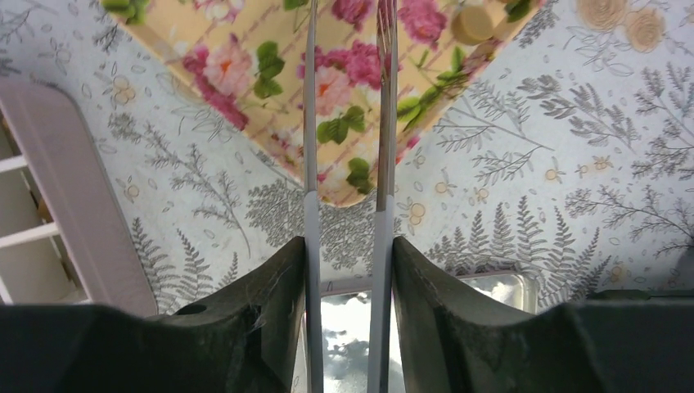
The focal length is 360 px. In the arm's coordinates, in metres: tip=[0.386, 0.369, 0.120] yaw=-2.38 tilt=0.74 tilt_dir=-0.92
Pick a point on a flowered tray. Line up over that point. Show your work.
Flowered tray: pixel (230, 42)
Going straight down, the gripper lands at: (336, 207)
Offset right in the image ≈ -0.067 m
Offset up in the image ≈ 0.109 m
Image right, in the arm's axes = (cos(yaw), sin(yaw)) = (cos(-2.38), sin(-2.38)) = (-0.724, -0.690)
Image up, in the arm's axes = (-sin(yaw), cos(yaw)) = (0.690, -0.724)
Move = offset right × image right + offset up × image up = -0.067 × (-0.724, -0.690) + 0.109 × (0.690, -0.724) = (0.124, -0.033) m
New position = tip + move = (0.386, 0.369) + (0.124, -0.033) = (0.510, 0.336) m
Length of the move = √(0.124² + (-0.033)²) = 0.128 m
Lined up before the move (within 0.02 m)? 0.128 ≥ 0.02, so no
